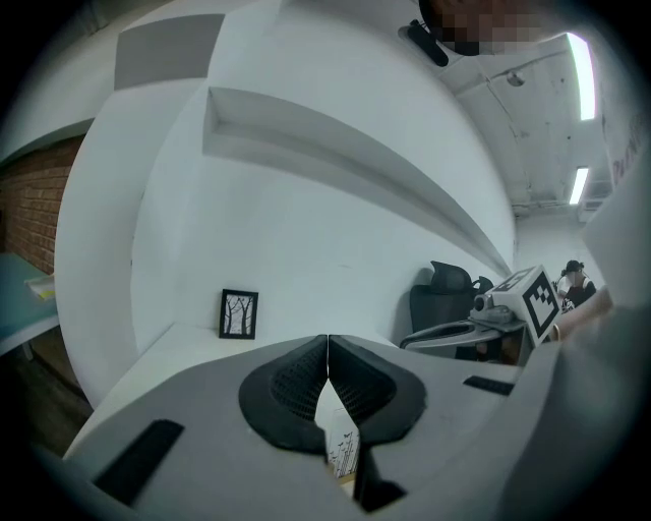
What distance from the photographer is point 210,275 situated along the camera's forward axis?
0.405m

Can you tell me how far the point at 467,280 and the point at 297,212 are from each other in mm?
997

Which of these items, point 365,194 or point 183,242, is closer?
point 183,242

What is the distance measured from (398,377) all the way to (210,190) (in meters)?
0.583

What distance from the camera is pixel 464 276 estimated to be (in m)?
0.727

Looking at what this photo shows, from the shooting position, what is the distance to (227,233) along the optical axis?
422 millimetres

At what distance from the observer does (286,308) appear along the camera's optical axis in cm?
50.5

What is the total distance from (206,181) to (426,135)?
94.1 centimetres

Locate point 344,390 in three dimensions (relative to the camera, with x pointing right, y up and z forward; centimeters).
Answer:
(1.1, -8.0, 7.7)

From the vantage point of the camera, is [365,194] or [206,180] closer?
[206,180]

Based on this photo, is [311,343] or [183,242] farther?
[183,242]

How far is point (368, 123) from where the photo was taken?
41.0cm

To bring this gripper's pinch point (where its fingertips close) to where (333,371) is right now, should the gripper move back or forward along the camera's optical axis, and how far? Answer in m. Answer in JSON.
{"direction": "back", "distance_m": 0.019}

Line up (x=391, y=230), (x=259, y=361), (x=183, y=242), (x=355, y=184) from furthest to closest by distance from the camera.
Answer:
(x=391, y=230) > (x=355, y=184) > (x=183, y=242) > (x=259, y=361)

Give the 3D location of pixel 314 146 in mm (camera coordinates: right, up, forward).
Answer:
(-45, 431, 504)

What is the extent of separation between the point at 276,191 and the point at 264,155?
142 mm

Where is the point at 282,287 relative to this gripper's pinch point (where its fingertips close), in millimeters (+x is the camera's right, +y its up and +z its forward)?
(-157, -40, 387)

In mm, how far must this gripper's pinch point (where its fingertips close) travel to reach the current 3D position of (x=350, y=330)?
566

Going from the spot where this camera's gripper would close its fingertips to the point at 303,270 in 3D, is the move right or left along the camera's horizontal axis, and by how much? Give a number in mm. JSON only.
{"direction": "left", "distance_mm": 88}

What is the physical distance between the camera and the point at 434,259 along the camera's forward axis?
32.62 inches

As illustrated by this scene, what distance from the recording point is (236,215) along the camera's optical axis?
42.9 cm

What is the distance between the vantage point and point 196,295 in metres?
0.389

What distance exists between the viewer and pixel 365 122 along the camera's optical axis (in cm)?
40.5

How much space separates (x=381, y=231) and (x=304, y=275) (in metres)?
0.385

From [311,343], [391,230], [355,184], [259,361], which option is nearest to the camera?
[259,361]

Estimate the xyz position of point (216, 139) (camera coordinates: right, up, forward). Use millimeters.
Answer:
(-375, 407, 374)

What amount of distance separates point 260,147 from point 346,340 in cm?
60.9
